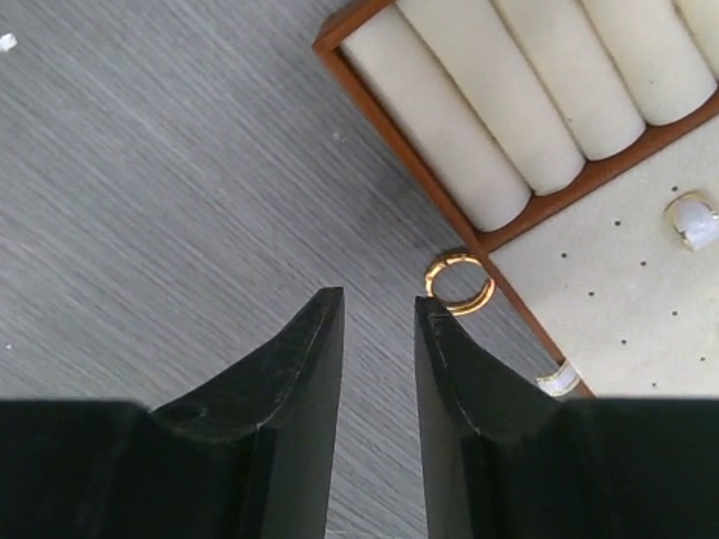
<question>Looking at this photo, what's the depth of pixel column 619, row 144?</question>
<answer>129 millimetres or so.</answer>
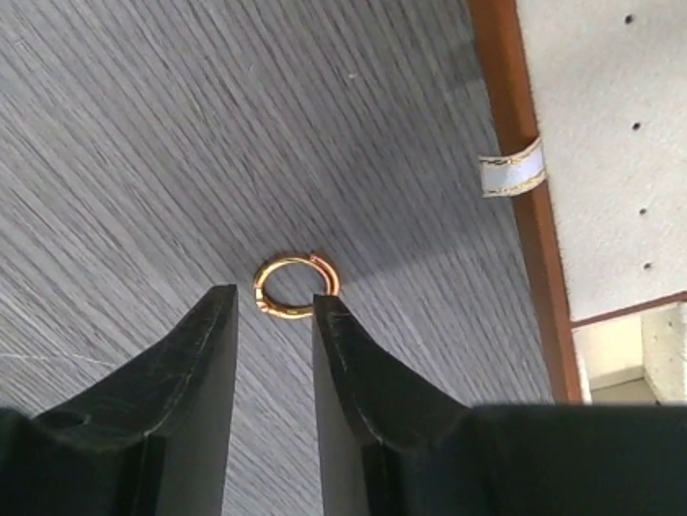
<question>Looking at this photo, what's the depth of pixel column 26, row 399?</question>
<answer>182 millimetres or so.</answer>
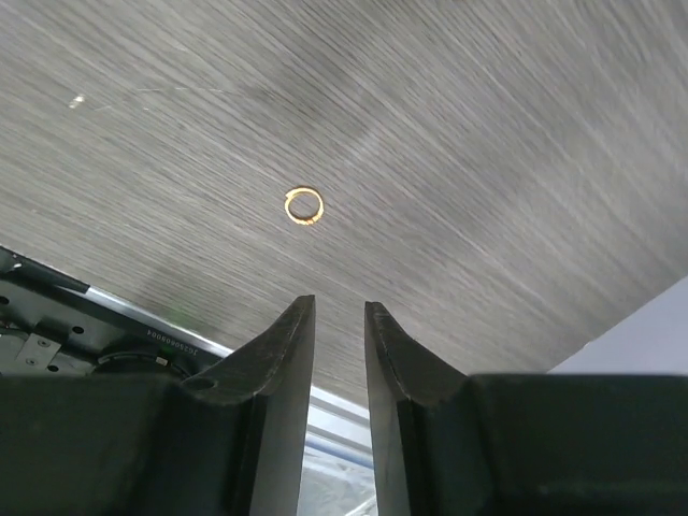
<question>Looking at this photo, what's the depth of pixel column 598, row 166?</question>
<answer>231 millimetres or so.</answer>
